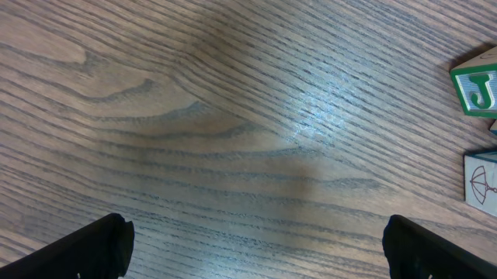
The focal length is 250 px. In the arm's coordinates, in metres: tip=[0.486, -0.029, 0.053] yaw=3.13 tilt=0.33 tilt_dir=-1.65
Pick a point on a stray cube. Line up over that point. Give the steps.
Stray cube: pixel (474, 74)
Going straight down, the gripper lands at: (245, 184)
Offset right in the image: about 0.115 m
Offset up in the image: about 0.063 m
Image right, in the arm's axes = (cos(yaw), sin(yaw)) = (cos(3.13), sin(3.13)) = (-1.000, 0.012)
Image up, in the arm's axes = (-sin(yaw), cos(yaw)) = (-0.012, -1.000)
Move = offset right * image right + offset up * image up = 0.115 * (-1.000, 0.012) + 0.063 * (-0.012, -1.000) = (-0.116, -0.062) m
Target = tip + move = (0.486, -0.029) + (-0.116, -0.062) = (0.370, -0.091) m
Length of the move = sqrt((-0.116)^2 + (-0.062)^2) = 0.132 m
Lined up to begin with (within 0.02 m)? 0.132 >= 0.02, so no
